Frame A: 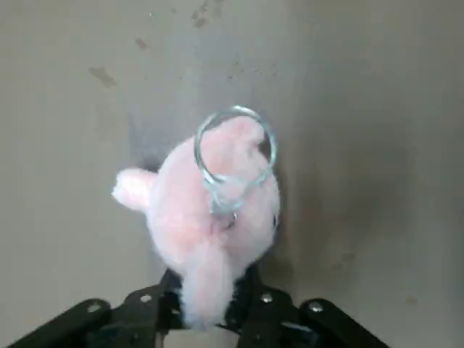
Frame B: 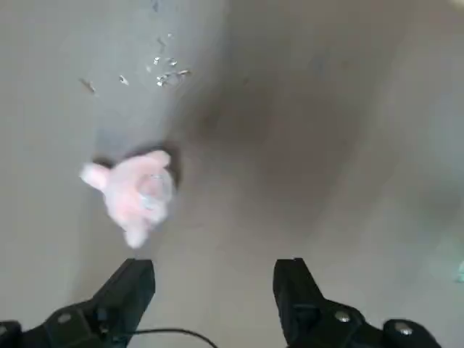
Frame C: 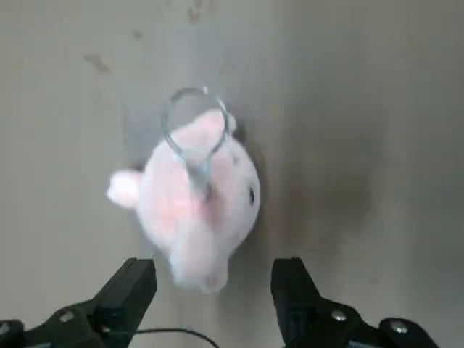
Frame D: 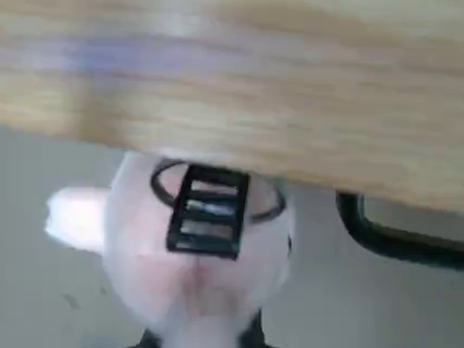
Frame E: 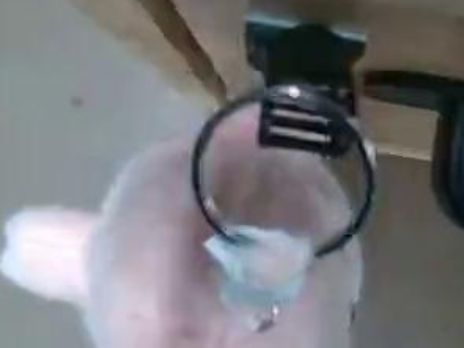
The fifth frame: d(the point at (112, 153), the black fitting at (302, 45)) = 308 mm
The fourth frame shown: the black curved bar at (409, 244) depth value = 127 mm
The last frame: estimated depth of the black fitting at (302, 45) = 105 mm
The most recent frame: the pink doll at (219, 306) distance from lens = 129 mm
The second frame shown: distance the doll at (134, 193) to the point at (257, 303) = 287 mm
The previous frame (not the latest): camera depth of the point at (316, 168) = 52 mm
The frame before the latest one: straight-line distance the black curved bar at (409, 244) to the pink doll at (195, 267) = 65 mm
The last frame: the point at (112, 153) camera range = 400 mm
